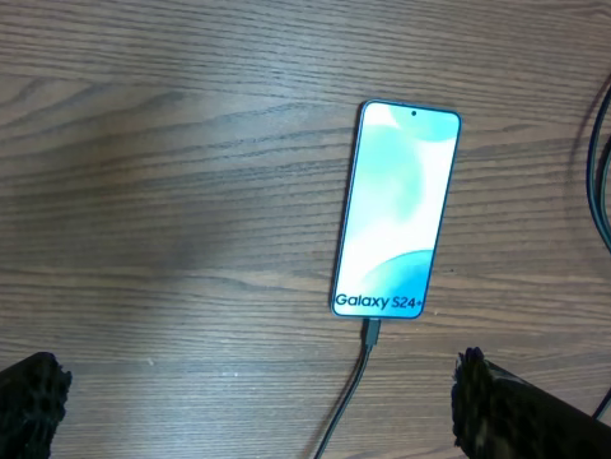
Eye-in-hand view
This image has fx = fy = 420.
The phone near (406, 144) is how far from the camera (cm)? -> 29.0 cm
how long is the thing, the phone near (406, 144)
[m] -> 0.156 m
